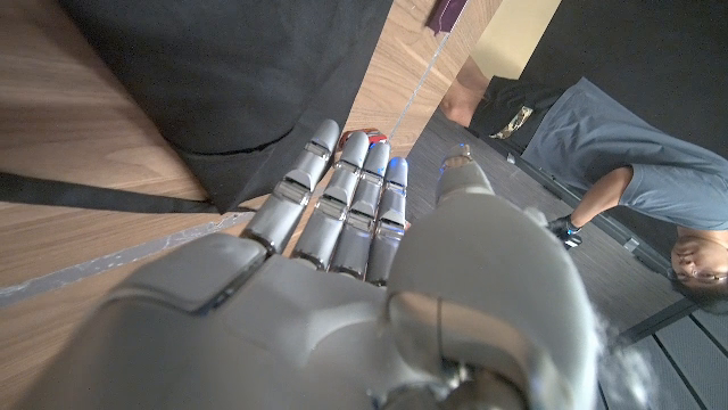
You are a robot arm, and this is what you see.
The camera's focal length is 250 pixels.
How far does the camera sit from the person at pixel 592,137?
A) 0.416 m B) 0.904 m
B) 0.904 m
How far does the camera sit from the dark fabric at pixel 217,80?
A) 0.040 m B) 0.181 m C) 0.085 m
B) 0.181 m
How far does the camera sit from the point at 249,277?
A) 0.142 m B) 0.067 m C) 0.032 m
B) 0.067 m
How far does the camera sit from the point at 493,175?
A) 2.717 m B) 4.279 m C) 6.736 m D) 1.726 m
D) 1.726 m
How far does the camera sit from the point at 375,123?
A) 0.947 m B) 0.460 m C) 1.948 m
B) 0.460 m
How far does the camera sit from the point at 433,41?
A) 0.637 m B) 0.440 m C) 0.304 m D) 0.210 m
B) 0.440 m
